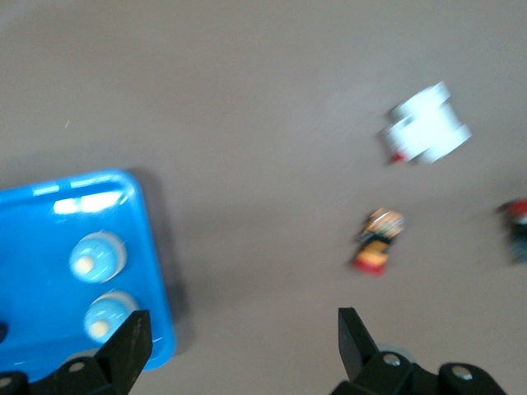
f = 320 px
From the viewpoint of this photo, the tray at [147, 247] is 396 mm away.
Lining my fingers up with the tray takes a sideways move of 134 mm left.
